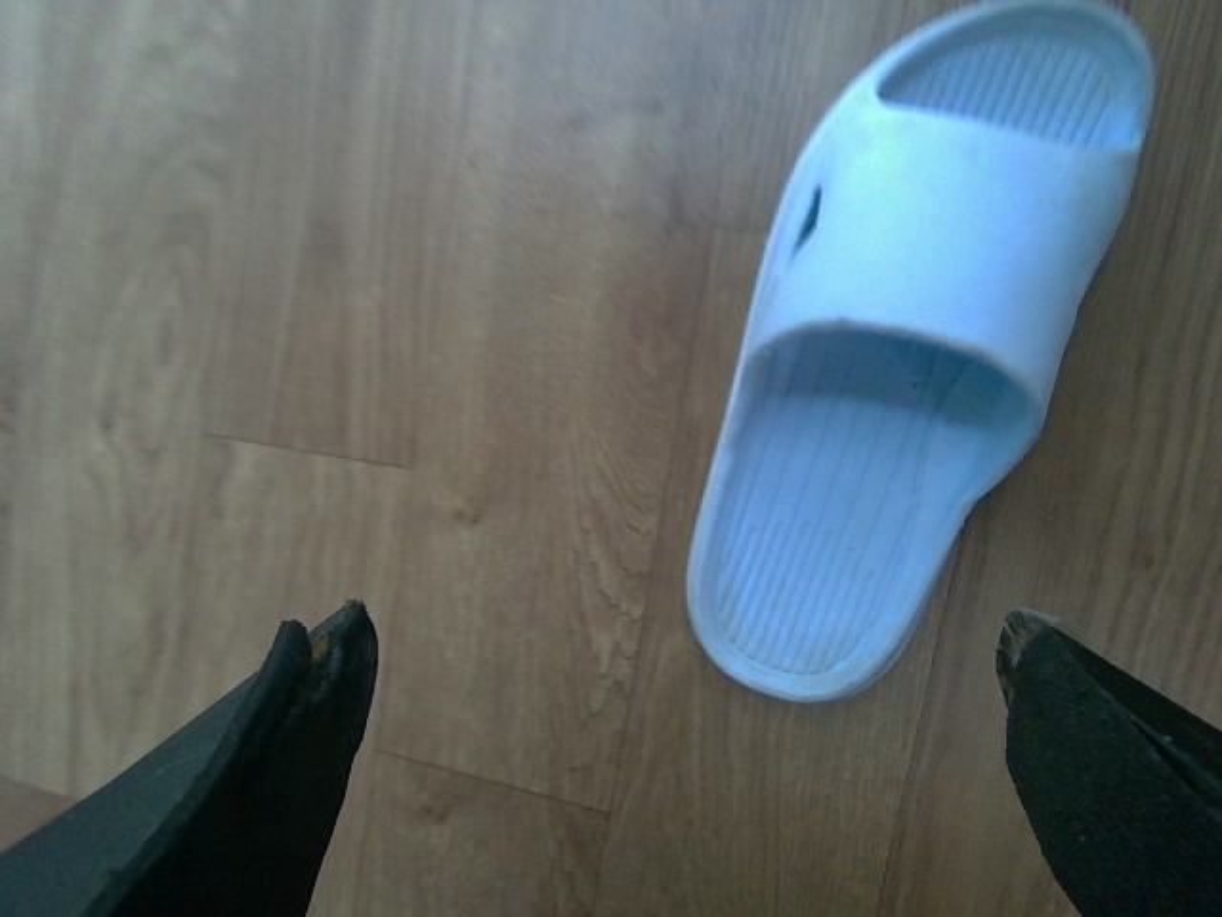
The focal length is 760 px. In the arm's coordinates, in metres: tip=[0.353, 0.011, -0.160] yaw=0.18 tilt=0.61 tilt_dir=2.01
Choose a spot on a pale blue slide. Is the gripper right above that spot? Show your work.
Pale blue slide: at (846, 476)
Where the gripper would land: (713, 559)
Offset right in the image ≈ 0.046 m
Offset up in the image ≈ 0.030 m
Image right, in the arm's axes = (cos(yaw), sin(yaw)) = (cos(0.18), sin(0.18)) = (0.984, 0.179)
Image up, in the arm's axes = (-sin(yaw), cos(yaw)) = (-0.179, 0.984)
Move = offset right × image right + offset up × image up = 0.046 × (0.984, 0.179) + 0.030 × (-0.179, 0.984) = (0.040, 0.038) m
New position = tip + move = (0.353, 0.011) + (0.040, 0.038) = (0.393, 0.049) m
Length of the move = √(0.040² + 0.038²) = 0.055 m
Lined up (within 0.02 m)? 0.055 ≥ 0.02, so no
